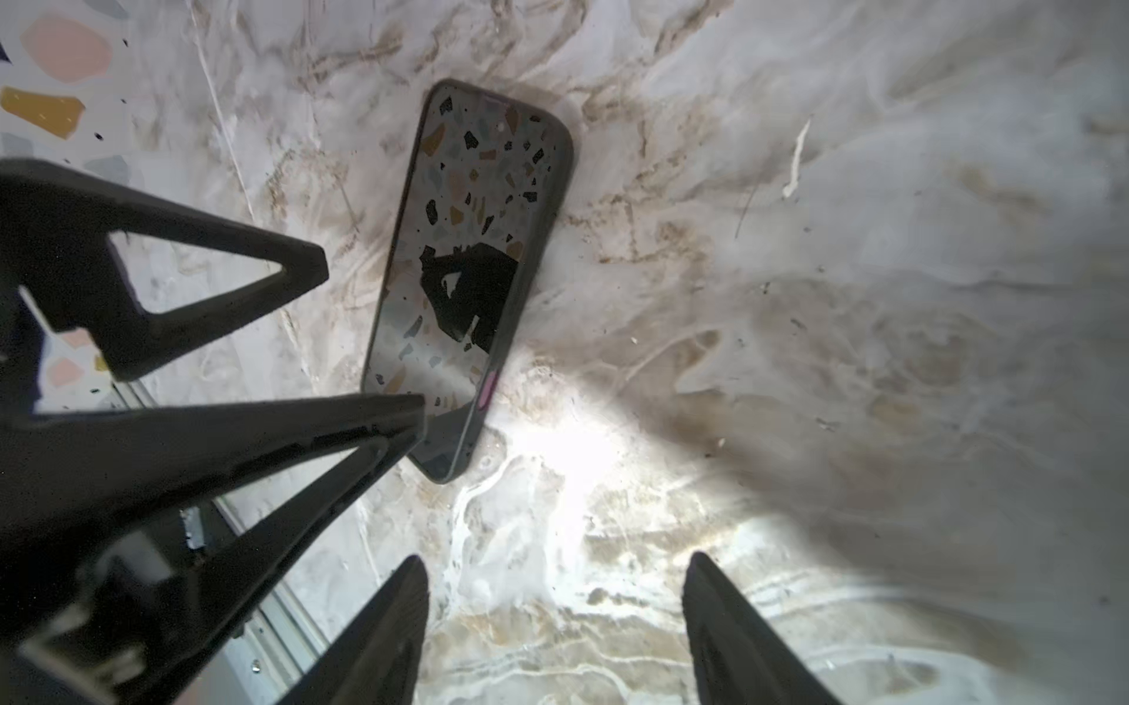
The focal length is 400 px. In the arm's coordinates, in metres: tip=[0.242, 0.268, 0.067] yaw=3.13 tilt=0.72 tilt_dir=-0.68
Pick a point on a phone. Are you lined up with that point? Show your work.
Phone: pixel (491, 155)
Where the gripper would land if it went straight down: (636, 499)
Error right in the picture ~ -0.055 m
Error up in the picture ~ 0.117 m
Picture right, in the arm's axes = (cos(yaw), sin(yaw)) = (cos(3.13), sin(3.13)) = (-1.000, 0.012)
Picture up, in the arm's axes = (-sin(yaw), cos(yaw)) = (-0.012, -1.000)
Move = error right * picture right + error up * picture up = -0.055 * (-1.000, 0.012) + 0.117 * (-0.012, -1.000) = (0.054, -0.118) m
Target = tip + move = (0.242, 0.268) + (0.054, -0.118) = (0.296, 0.150) m
Length of the move = sqrt(0.054**2 + (-0.118)**2) = 0.130 m
Lined up (within 0.02 m)? 0.130 >= 0.02, so no
